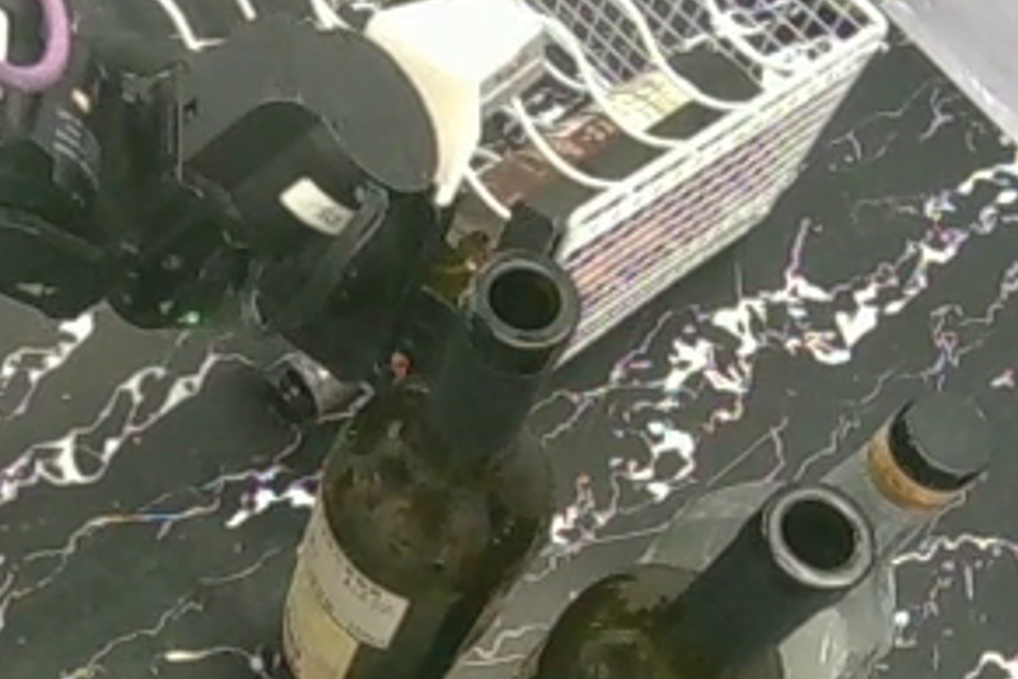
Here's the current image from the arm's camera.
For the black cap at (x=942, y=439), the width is three centimetres.
